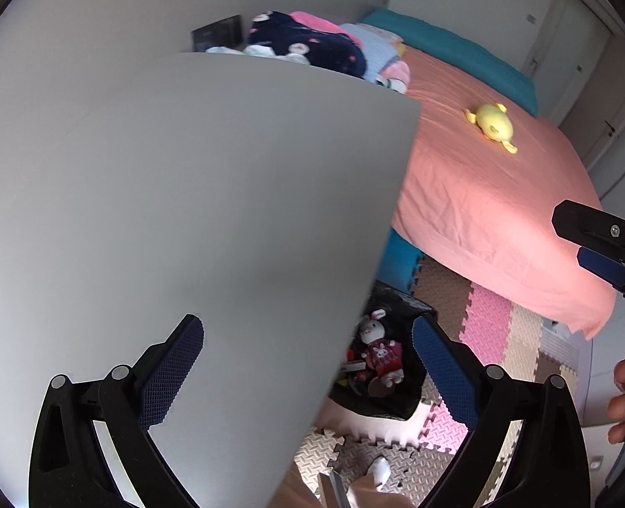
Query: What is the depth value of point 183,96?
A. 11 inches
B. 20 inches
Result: A.
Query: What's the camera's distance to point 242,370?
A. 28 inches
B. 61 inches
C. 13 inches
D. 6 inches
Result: D.
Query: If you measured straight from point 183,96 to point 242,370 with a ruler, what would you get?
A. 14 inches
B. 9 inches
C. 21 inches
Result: A.
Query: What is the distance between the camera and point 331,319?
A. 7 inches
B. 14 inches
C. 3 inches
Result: A.
